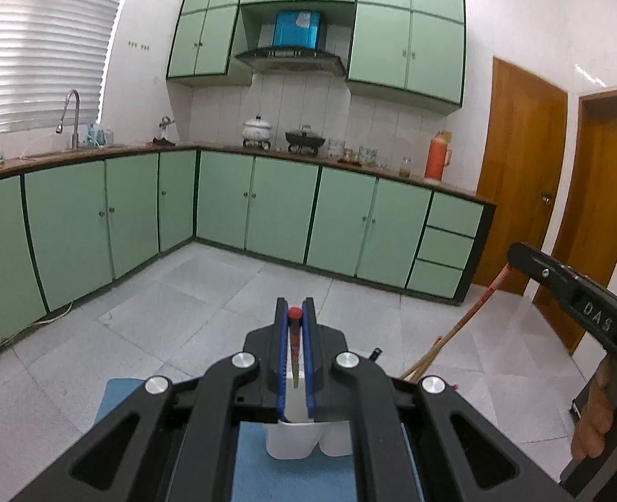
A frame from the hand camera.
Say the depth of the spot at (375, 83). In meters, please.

1.536

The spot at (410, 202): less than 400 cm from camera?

Yes

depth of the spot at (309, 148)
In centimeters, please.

198.3

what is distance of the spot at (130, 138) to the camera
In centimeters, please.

172.8

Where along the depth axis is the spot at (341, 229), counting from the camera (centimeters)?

183.1

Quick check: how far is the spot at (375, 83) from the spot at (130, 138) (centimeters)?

186.1

